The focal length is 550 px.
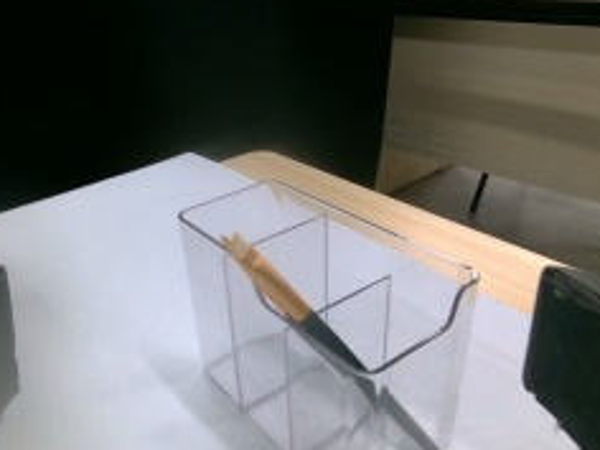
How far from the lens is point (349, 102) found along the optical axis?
134.5 centimetres

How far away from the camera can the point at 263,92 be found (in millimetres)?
1195

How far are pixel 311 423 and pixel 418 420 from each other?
0.134ft

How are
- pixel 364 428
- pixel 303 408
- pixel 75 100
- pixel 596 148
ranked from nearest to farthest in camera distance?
pixel 364 428, pixel 303 408, pixel 75 100, pixel 596 148

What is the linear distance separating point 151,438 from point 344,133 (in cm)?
116.5

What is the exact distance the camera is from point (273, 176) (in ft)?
2.007

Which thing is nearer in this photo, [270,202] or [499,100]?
[270,202]

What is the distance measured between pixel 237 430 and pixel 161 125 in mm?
867

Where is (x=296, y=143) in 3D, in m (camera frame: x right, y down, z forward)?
(-0.013, -0.187, 1.298)

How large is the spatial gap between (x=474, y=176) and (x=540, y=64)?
804 mm

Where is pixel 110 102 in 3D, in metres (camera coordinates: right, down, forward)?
(-0.341, -0.221, 0.968)

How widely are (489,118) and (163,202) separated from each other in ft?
3.886

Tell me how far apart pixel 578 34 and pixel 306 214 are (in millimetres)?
1234

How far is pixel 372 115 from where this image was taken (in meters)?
1.400

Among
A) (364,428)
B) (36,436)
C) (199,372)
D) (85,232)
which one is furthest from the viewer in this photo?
(85,232)

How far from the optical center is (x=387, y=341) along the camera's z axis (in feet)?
0.831

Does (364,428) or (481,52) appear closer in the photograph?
(364,428)

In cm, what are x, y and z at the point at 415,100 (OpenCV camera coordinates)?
(31.8, -35.0, 163.6)

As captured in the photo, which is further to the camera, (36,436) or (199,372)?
(199,372)

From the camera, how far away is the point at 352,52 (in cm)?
129.7

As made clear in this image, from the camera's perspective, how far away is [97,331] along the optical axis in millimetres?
340

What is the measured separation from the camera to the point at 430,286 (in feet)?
0.743

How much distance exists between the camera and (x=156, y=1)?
98.9cm
